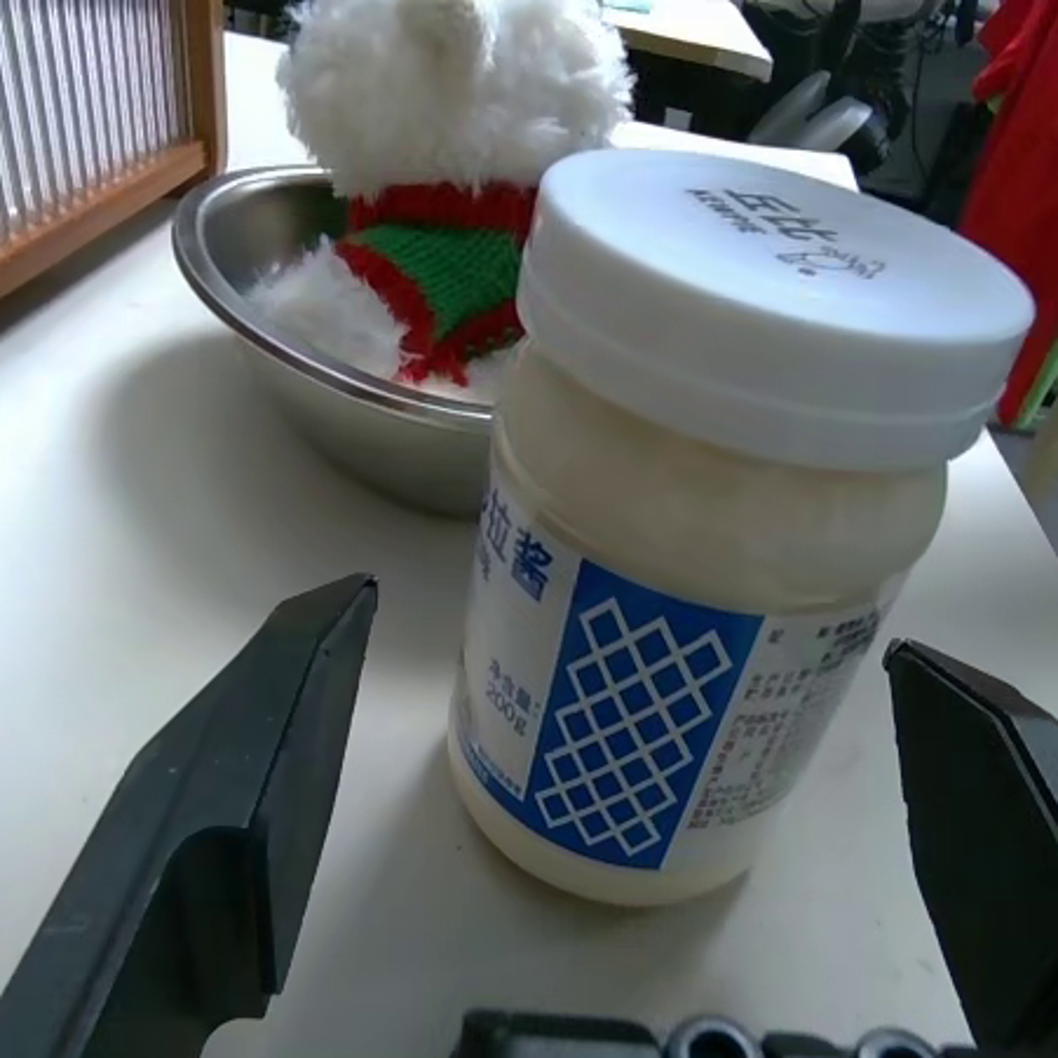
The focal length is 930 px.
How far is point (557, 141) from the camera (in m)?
0.226
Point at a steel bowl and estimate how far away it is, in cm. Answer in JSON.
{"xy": [242, 224], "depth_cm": 25.3}
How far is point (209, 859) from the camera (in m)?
0.068
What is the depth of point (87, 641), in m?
0.178
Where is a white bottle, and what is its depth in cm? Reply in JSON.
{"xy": [765, 353], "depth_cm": 9.2}
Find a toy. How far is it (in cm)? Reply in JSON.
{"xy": [437, 106], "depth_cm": 21.8}
